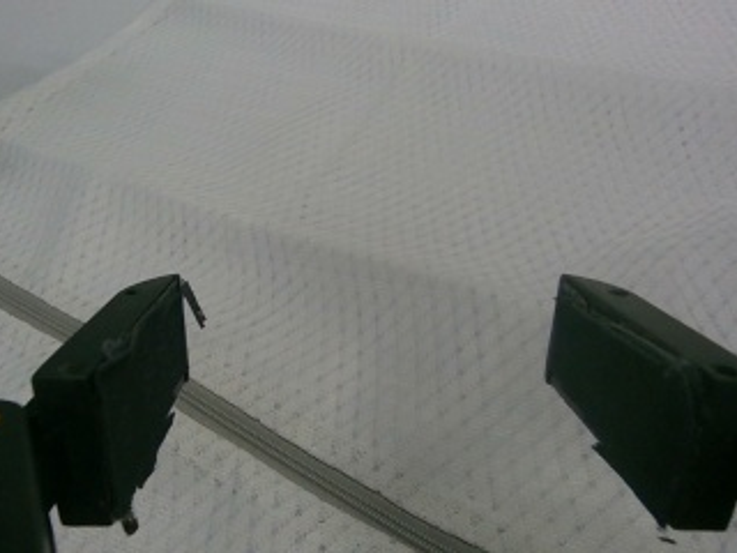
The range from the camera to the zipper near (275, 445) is 159 mm.
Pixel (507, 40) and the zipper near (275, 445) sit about 255 mm from each other.
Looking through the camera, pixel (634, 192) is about 229 mm away.
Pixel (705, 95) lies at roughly 257 mm from the camera.
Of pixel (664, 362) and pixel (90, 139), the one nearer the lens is pixel (664, 362).
